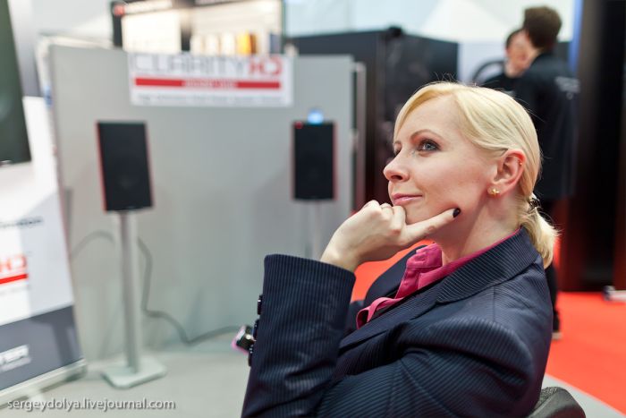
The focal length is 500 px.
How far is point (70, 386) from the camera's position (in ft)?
7.96

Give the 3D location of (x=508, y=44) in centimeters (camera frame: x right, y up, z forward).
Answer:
(122, 103, 316)

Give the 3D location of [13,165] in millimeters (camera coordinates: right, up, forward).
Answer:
(-1274, 187, 2150)

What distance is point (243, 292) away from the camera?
10.3ft

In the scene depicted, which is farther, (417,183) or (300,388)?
(417,183)

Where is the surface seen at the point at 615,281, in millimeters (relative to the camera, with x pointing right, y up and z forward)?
(2240, -536, 3736)

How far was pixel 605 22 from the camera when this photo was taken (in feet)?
11.6

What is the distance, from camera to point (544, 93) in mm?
2816

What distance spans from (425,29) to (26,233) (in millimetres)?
6447

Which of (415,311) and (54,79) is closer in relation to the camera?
(415,311)

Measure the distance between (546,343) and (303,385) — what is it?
0.47 m

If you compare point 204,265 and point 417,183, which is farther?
point 204,265

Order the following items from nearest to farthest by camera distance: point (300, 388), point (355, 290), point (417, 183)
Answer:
point (300, 388)
point (417, 183)
point (355, 290)

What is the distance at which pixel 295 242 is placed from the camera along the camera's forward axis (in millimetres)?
3219

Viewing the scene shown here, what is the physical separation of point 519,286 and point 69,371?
88.1 inches

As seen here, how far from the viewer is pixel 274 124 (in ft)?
9.90

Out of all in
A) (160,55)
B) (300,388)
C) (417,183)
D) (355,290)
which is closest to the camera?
(300,388)

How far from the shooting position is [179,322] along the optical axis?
298cm

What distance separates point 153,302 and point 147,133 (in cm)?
99

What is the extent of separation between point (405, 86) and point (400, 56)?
0.35 m

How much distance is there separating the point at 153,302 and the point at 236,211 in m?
0.70

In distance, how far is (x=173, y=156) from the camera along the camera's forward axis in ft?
9.18

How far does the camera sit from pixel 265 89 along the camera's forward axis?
2.94m
